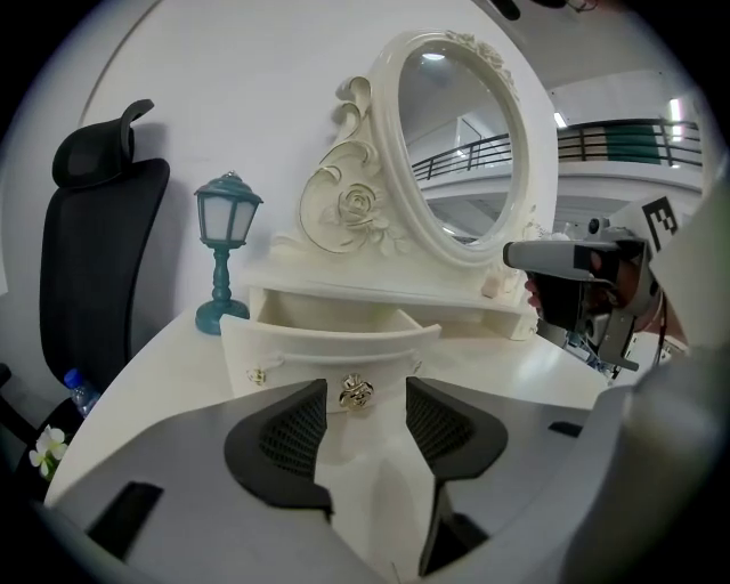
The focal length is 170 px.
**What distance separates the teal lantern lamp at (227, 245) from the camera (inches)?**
6.3 inches

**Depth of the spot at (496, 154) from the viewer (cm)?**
265.9 centimetres

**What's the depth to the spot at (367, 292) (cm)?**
16.3 centimetres

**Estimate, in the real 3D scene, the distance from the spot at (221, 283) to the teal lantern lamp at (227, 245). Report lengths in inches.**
2.0 inches

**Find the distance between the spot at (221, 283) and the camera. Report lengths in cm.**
17.9 centimetres

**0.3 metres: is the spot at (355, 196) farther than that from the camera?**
No

